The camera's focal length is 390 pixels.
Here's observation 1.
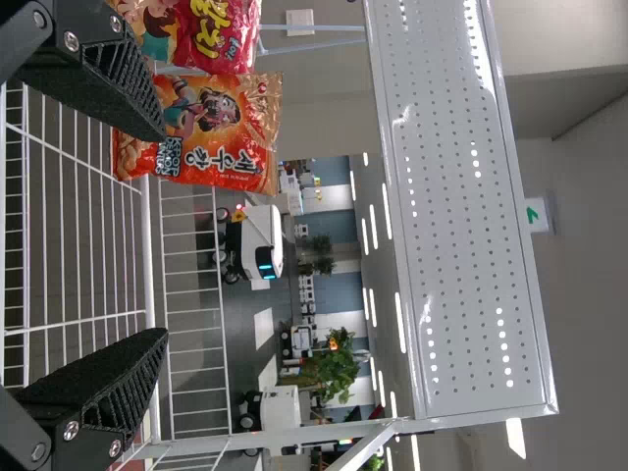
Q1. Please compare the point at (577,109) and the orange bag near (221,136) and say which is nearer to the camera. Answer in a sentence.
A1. Weighing the point at (577,109) against the orange bag near (221,136) for camera distance, the nearer is the orange bag near (221,136).

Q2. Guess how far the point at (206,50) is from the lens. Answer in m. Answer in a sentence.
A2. In camera coordinates, the point at (206,50) has a depth of 0.503 metres.

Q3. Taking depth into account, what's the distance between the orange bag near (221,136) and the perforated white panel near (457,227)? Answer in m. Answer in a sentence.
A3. The segment joining the orange bag near (221,136) and the perforated white panel near (457,227) has a length of 0.337 metres.

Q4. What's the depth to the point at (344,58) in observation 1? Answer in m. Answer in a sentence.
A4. Seen from the camera, the point at (344,58) in observation 1 lies at a depth of 1.649 metres.

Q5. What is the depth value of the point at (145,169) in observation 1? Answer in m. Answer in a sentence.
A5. Along the camera's viewing axis, the point at (145,169) in observation 1 is 0.476 metres out.

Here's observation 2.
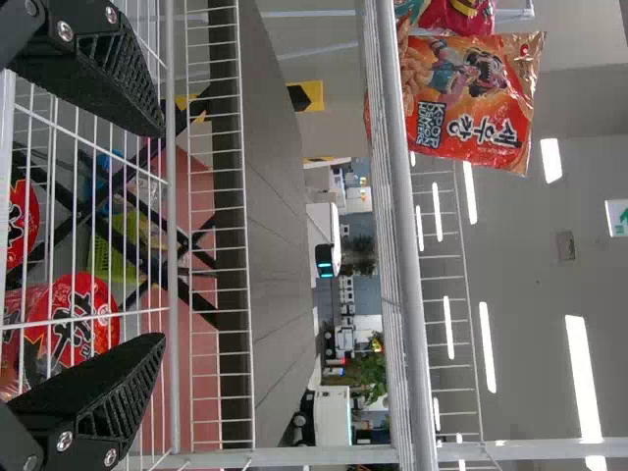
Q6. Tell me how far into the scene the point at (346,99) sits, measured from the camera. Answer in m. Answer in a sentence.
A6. The distance between the lens and the point at (346,99) is 1.618 metres.

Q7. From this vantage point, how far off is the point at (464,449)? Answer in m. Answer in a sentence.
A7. In camera coordinates, the point at (464,449) has a depth of 0.439 metres.

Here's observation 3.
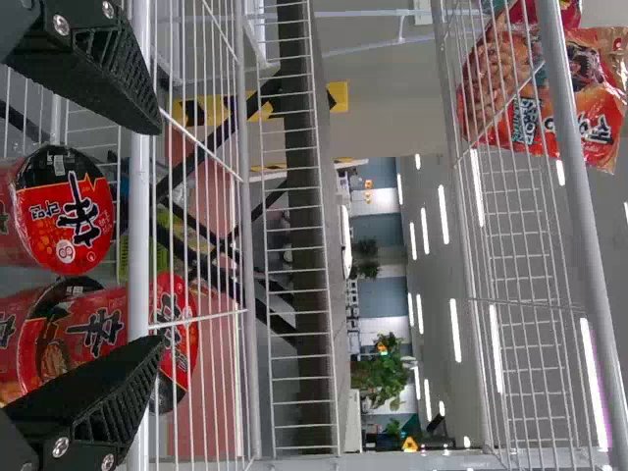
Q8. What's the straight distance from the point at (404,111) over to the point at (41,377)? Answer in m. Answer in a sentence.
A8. The point at (404,111) and the point at (41,377) sit about 1.666 metres from each other.

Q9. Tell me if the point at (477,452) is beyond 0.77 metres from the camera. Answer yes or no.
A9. no

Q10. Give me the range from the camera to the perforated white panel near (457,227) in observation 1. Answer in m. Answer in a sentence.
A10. In camera coordinates, the perforated white panel near (457,227) in observation 1 has a depth of 0.533 metres.

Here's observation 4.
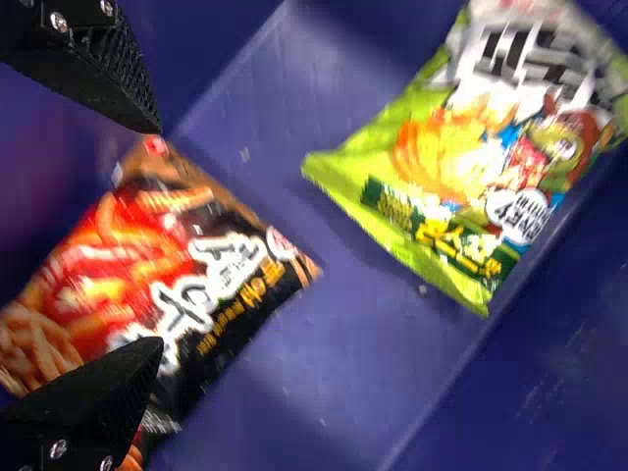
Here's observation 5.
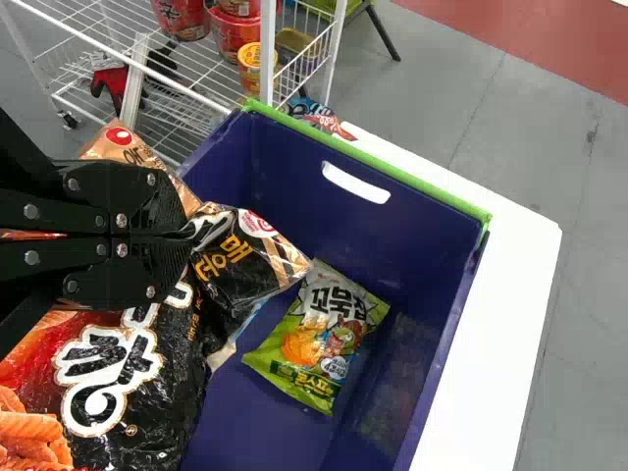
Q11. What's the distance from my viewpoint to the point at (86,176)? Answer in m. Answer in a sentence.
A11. The z-distance from the camera to the point at (86,176) is 0.123 metres.

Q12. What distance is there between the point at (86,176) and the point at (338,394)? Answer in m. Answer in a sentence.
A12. The distance from the point at (86,176) to the point at (338,394) is 0.352 metres.

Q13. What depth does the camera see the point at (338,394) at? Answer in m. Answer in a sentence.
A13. The picture puts the point at (338,394) at a depth of 0.404 metres.

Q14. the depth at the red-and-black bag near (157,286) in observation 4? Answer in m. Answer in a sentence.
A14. The depth at the red-and-black bag near (157,286) in observation 4 is 0.272 metres.

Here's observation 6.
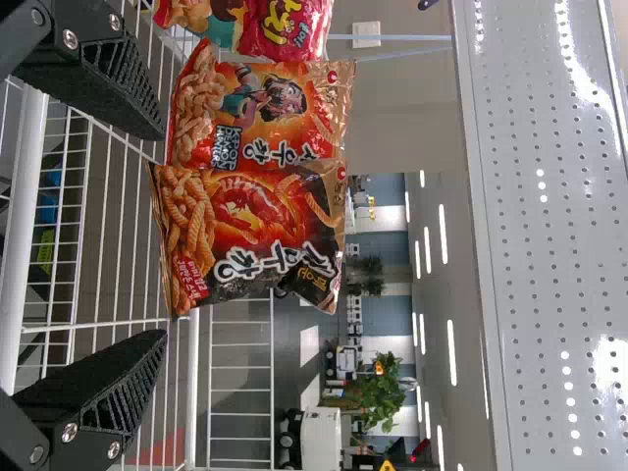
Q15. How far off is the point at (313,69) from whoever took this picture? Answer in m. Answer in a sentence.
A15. The point at (313,69) lies at roughly 0.455 metres from the camera.

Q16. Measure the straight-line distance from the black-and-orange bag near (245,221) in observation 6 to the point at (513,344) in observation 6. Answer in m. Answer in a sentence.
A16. The straight-line distance between the black-and-orange bag near (245,221) in observation 6 and the point at (513,344) in observation 6 is 0.318 metres.

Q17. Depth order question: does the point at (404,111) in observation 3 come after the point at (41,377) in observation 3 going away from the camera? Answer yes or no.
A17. yes

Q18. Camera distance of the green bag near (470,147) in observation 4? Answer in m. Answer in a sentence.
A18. Measured from the camera, the green bag near (470,147) in observation 4 is 0.280 metres away.

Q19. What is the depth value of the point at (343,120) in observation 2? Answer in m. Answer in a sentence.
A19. Measured from the camera, the point at (343,120) in observation 2 is 1.812 metres away.

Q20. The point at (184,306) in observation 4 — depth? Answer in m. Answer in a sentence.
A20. From where the picture was taken, the point at (184,306) in observation 4 is about 0.274 metres away.

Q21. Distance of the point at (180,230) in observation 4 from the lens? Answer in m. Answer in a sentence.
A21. The point at (180,230) in observation 4 lies at roughly 0.278 metres from the camera.

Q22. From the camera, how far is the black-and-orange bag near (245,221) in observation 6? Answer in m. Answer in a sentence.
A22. Looking through the camera, the black-and-orange bag near (245,221) in observation 6 is about 0.381 metres away.

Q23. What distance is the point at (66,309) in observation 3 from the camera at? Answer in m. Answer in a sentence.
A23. The point at (66,309) in observation 3 appears at a camera distance of 0.359 metres.

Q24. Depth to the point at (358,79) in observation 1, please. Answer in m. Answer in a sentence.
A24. Seen from the camera, the point at (358,79) in observation 1 lies at a depth of 1.632 metres.

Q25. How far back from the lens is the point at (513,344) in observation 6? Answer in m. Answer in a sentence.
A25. The point at (513,344) in observation 6 is at a depth of 0.421 metres.

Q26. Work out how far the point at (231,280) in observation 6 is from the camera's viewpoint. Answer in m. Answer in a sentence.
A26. Relative to the camera, the point at (231,280) in observation 6 sits at a depth of 0.400 metres.

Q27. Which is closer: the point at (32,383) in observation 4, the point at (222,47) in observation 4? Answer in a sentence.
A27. Between the point at (222,47) in observation 4 and the point at (32,383) in observation 4, the nearer to the camera turns out to be the point at (32,383) in observation 4.

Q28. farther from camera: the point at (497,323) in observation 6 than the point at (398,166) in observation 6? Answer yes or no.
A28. no

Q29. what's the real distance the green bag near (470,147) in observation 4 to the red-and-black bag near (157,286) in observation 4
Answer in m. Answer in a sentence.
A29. The Euclidean distance from the green bag near (470,147) in observation 4 to the red-and-black bag near (157,286) in observation 4 measures 0.245 metres.

